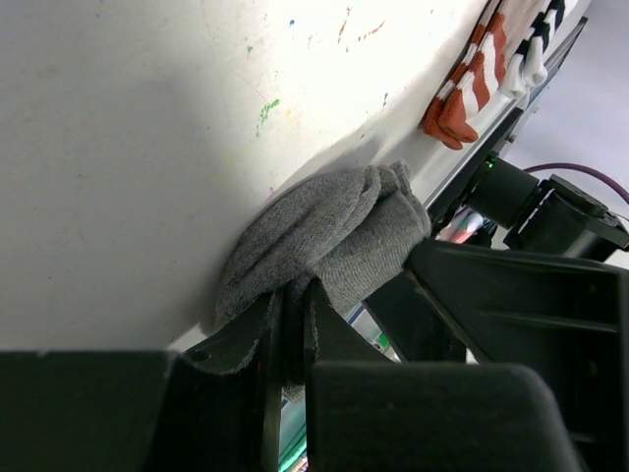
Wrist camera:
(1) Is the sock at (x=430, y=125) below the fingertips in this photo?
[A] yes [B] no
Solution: [B]
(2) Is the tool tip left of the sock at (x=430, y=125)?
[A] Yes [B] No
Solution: [A]
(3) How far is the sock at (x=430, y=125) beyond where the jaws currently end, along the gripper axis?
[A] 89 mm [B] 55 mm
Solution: [A]
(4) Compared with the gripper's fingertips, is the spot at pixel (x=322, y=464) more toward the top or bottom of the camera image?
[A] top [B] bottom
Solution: [B]
